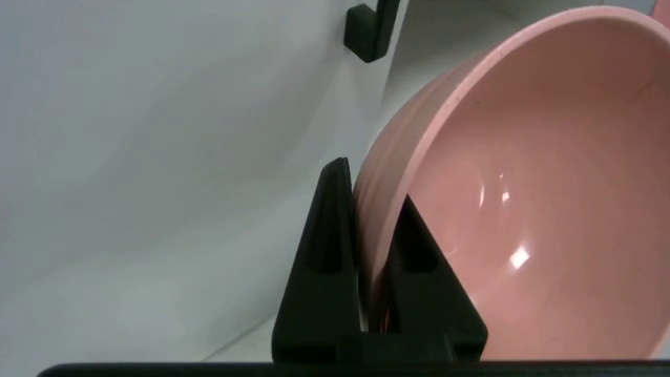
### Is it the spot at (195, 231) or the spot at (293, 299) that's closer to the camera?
Pretty sure it's the spot at (293, 299).

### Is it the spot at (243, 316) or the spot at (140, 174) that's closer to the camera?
Pretty sure it's the spot at (140, 174).

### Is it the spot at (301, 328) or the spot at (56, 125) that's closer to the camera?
Pretty sure it's the spot at (301, 328).

